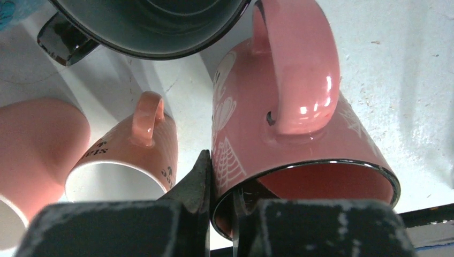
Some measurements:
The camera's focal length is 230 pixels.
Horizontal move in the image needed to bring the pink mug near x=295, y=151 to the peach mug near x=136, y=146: left.
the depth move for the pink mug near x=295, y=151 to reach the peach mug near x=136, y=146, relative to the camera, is farther
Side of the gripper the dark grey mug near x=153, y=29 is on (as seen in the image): left
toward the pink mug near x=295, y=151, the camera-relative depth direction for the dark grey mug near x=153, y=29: closer
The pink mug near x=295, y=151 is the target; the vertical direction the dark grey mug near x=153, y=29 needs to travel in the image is down.
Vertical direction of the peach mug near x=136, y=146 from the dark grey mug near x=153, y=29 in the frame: down
